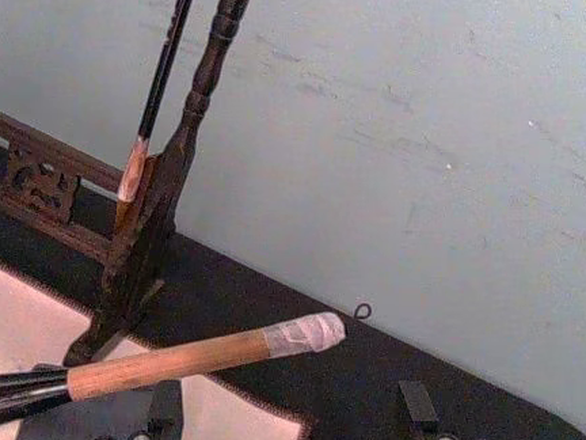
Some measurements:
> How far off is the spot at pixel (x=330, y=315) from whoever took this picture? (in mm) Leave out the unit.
231
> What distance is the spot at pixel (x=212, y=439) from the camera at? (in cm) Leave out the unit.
29.6
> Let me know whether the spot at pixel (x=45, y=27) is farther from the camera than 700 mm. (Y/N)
N.
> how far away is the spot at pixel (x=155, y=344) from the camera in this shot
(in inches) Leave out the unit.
13.7
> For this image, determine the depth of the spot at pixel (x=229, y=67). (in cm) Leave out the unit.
43.1
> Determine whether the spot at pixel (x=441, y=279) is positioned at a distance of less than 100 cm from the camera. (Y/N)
Y.
